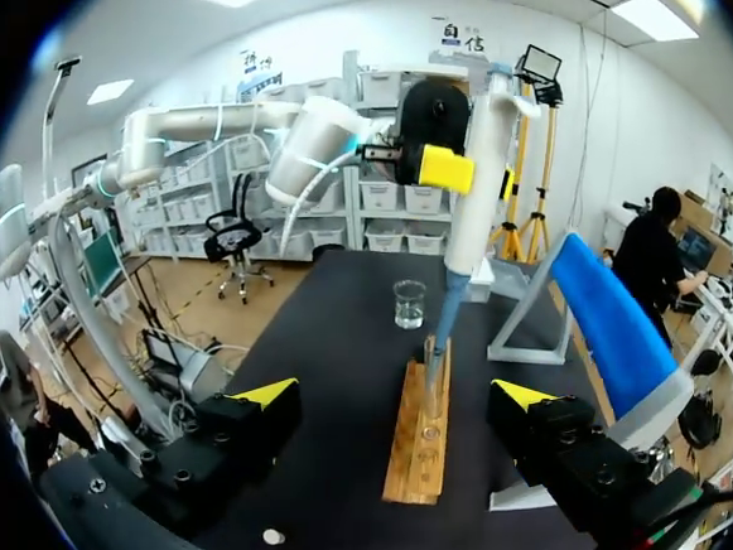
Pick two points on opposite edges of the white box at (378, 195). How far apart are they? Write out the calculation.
Actual span ≈ 26.3 cm
Edge pixels: (362, 195), (398, 195)
Apparent span = 398 - 362 = 36 px
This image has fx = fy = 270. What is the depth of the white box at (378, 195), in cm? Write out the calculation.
Distance from the camera = focal length · actual span / apparent span = 270 · 26.3 / 36 = 197.2 cm
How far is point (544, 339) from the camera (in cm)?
50.5
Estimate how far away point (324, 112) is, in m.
0.29
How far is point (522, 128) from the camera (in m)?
1.34
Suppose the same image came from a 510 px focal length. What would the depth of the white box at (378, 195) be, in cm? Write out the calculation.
Distance from the camera = focal length · actual span / apparent span = 510 · 26.3 / 36 = 372.6 cm
